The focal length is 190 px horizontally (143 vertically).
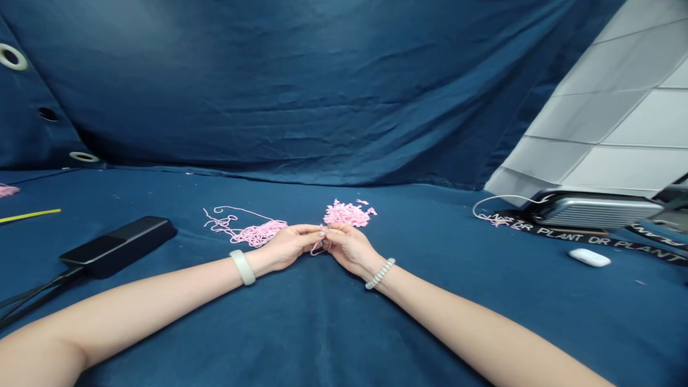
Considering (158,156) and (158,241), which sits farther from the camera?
(158,156)

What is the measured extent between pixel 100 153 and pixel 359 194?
95.8cm

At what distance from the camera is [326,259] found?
0.341 meters

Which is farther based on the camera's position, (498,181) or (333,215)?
(498,181)

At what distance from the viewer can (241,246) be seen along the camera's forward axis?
0.345 m

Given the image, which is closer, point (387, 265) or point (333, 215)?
point (387, 265)

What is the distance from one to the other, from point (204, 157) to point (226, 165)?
9.1cm

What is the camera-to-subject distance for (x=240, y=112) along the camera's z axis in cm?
54.3

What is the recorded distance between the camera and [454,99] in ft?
1.877

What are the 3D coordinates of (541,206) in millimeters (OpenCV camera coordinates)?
(467, 44, 527)

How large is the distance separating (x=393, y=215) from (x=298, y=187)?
320 millimetres

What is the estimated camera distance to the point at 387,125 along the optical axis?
616mm

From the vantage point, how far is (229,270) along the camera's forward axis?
23.9 cm

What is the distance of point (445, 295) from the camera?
25.5cm

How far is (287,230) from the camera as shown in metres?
0.327

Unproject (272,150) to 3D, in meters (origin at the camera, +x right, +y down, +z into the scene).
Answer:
(-0.246, -0.196, 0.644)

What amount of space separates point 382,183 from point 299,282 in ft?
1.725

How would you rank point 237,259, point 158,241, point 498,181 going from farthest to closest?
point 498,181
point 158,241
point 237,259

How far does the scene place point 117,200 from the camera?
0.441 meters

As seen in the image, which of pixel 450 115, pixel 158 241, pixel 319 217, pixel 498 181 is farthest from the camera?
pixel 498 181

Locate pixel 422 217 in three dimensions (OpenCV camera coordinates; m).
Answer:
(0.201, 0.084, 0.535)

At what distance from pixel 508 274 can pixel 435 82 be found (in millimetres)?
600

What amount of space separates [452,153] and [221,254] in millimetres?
744
